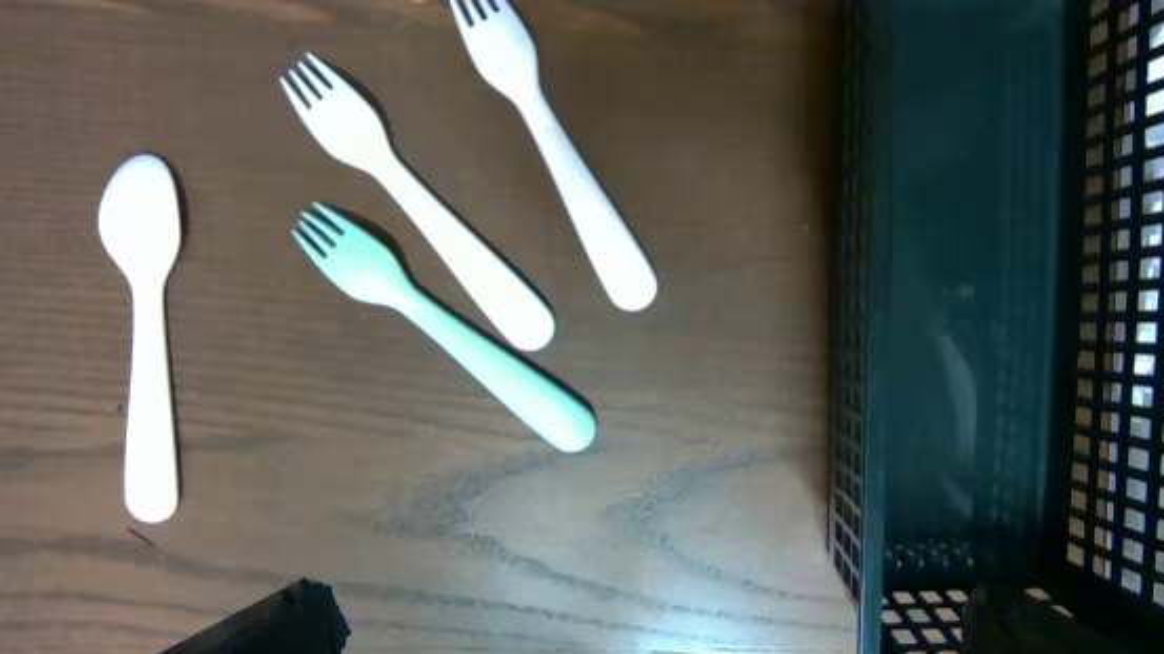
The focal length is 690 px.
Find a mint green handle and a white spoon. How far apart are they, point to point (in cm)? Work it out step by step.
Mint green handle: at (558, 417), depth: about 30.4 cm
White spoon: at (142, 211), depth: about 29.1 cm
Offset across the image: about 19.9 cm
Depth offset = 30.4 - 29.1 = 1.3 cm
Distance = sqrt(offset across the image^2 + depth offset^2) = sqrt(19.9^2 + 1.3^2) = 19.9 cm
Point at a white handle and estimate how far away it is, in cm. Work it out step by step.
Pixel: (493, 282)
Opposite edges: (385, 169), (545, 342)
Size in pixels = sqrt((545 - 385)^2 + (342 - 169)^2) = 236 px
Real size: about 10.2 cm
Distance from the camera = focal length * real size / size in pixels = 690 * 10.2 / 236 = 29.8 cm
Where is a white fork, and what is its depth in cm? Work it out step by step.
Pixel: (342, 123)
Opposite edges: (293, 69), (550, 338)
Size in pixels = sqrt((550 - 293)^2 + (338 - 69)^2) = 372 px
Real size: about 15.9 cm
Distance from the camera = focal length * real size / size in pixels = 690 * 15.9 / 372 = 29.5 cm
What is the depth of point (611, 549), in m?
0.314
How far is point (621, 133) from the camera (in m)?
0.298
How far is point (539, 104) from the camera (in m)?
0.294
